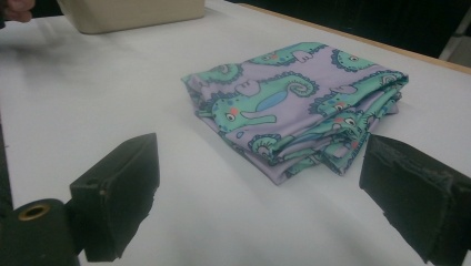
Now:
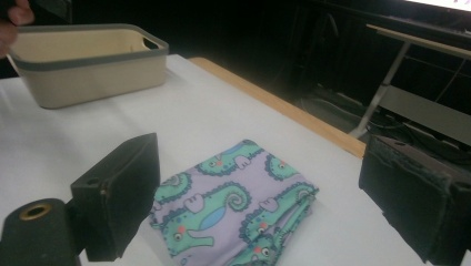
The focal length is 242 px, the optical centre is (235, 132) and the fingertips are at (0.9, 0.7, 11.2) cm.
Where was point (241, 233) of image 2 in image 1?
[312, 111]
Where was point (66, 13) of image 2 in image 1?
out of view
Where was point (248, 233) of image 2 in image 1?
[321, 111]
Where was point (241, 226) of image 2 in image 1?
[310, 107]
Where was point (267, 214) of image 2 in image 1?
[343, 96]
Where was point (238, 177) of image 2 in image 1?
[299, 69]
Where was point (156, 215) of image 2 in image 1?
[203, 92]
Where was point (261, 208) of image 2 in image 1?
[334, 92]
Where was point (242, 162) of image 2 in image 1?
[302, 56]
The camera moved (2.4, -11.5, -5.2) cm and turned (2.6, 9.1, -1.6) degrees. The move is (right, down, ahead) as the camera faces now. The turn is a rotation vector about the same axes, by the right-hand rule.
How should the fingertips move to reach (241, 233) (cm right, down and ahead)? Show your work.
Match in image 1: (312, 111)
Lens distortion: small
Without the rotation = (312, 111) rotated by (-2.6, -9.1, 1.6) degrees = (272, 124)
Disparity in y = 124 - 233 = -109 px
Pixels from centre = 124 - 132 = -8 px
Depth = (focal length * move down - pixels from centre * move ahead) / disparity = (242 * (-11.5) - (-8) * (-5.2)) / (-109) = (-2783 - 41.6) / (-109) = -2824.6 / (-109) = 25.9 cm
Right of the camera = (x - centre x) * depth / focal length = (241 - 235) * 25.9 / 242 = 0.6 cm
Down from the camera = (y - centre y) * depth / focal length = (233 - 132) * 25.9 / 242 = 10.8 cm
From the fingertips = (right, down, depth) - fingertips = (0.6, 10.8, 25.9) - (0.9, 0.7, 11.2) = (-0.3, 10.1, 14.7) cm
Between the fingers? no
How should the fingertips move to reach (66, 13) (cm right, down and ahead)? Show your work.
Match in image 1: out of view, so can't triangulate
Depth by eye ≈ 25.2 cm
Right of the camera ≈ -17.8 cm
Down from the camera ≈ -12.5 cm
From the fingertips = (right, down, depth) - fingertips = (-17.8, -12.5, 25.2) - (0.9, 0.7, 11.2) = (-18.7, -13.2, 14.0) cm
Between the fingers? no
